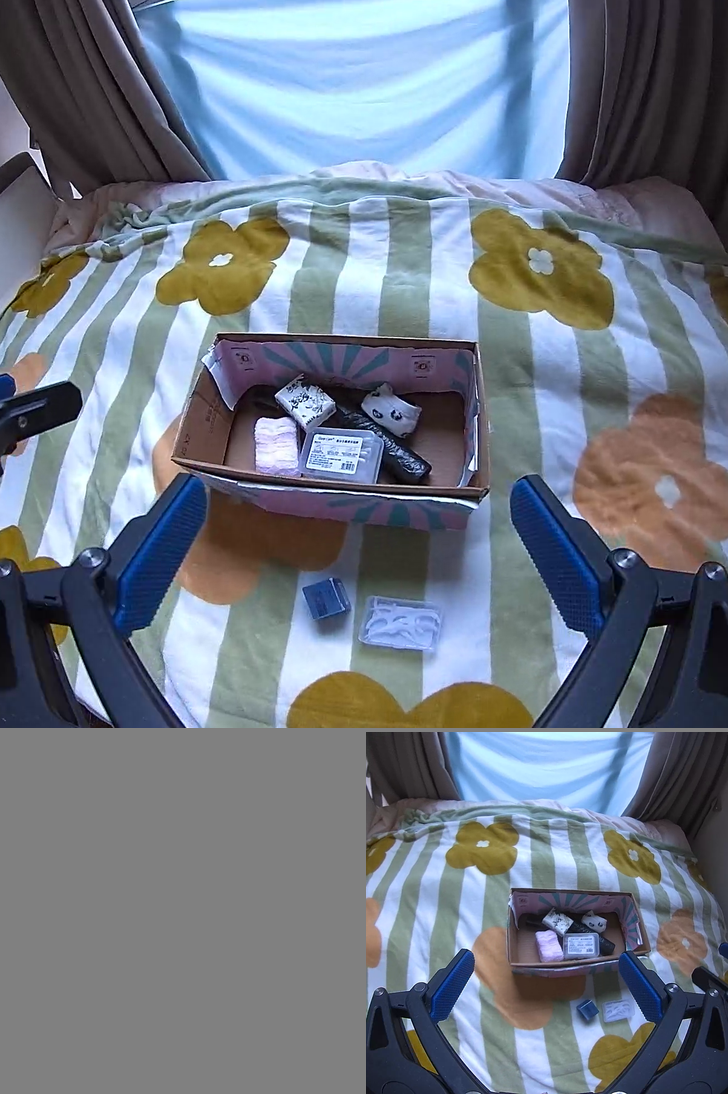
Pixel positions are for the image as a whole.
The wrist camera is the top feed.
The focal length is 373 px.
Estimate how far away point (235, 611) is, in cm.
33.1
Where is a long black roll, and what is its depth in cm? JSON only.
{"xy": [397, 451], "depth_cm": 40.1}
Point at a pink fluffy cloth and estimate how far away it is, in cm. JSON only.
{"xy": [277, 445], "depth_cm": 41.6}
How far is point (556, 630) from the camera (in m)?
0.275
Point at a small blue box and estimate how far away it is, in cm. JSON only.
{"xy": [327, 598], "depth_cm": 31.8}
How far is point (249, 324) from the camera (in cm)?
54.9
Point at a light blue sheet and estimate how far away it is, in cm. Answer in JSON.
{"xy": [355, 70], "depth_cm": 73.8}
